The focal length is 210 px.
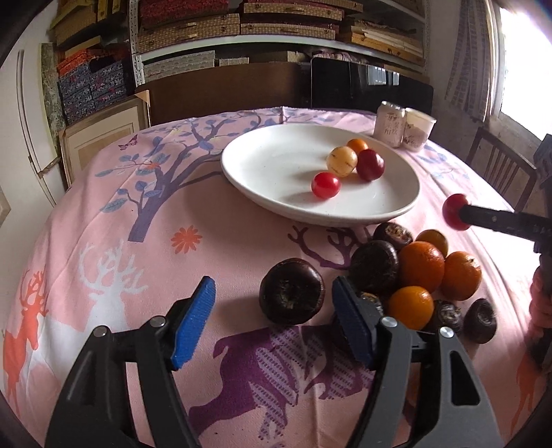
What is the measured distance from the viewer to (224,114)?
0.51 metres

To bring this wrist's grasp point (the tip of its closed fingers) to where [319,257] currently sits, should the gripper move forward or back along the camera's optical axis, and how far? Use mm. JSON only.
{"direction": "forward", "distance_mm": 49}

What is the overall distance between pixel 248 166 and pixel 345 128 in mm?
305

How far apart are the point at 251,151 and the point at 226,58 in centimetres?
104.3

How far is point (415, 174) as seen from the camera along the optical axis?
0.23m

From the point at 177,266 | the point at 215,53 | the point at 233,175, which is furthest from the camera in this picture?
the point at 215,53

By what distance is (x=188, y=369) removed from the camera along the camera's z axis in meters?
0.11

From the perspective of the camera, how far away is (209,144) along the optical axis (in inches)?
14.19

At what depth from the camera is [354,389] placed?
100 millimetres

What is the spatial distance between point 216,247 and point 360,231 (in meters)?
0.14

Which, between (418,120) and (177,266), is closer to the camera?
(177,266)

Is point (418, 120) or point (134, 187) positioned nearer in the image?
point (134, 187)

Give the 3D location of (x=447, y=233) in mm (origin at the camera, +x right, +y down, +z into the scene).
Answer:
(217, 8, 198)

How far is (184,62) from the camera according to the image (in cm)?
79.4

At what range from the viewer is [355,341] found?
0.07 meters

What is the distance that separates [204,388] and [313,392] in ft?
0.23

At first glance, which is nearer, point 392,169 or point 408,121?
point 392,169

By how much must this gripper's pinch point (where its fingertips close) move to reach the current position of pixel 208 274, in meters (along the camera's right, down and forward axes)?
(-0.053, 0.004, 0.036)

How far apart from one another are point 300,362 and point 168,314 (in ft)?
0.29

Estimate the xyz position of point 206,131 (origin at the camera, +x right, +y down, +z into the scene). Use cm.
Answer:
(-14.6, -20.9, 41.2)

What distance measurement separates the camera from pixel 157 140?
385mm

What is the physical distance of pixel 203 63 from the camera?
83.2 centimetres

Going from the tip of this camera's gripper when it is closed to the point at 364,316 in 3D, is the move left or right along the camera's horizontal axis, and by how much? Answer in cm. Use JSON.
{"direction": "right", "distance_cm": 3.7}

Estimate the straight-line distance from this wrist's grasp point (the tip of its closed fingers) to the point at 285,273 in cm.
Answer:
1.0

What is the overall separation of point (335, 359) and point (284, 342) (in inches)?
1.48

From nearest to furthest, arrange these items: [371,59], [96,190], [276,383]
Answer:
[276,383] → [96,190] → [371,59]

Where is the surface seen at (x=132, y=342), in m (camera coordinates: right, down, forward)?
(-0.056, 0.046, 0.062)
